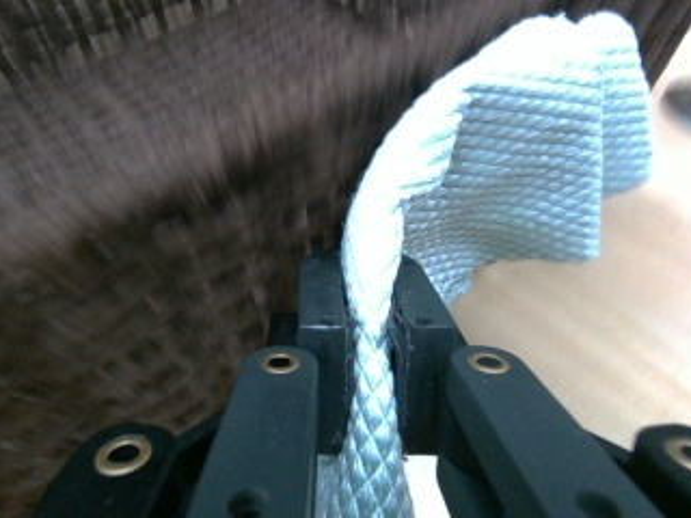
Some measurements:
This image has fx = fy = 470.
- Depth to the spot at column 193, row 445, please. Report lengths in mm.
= 63
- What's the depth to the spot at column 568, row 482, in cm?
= 5.1
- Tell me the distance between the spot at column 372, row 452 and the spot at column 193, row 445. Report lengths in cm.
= 3.0
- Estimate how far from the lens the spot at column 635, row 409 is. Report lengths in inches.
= 7.1
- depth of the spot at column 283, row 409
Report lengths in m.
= 0.060
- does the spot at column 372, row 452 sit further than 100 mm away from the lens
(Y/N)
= N.
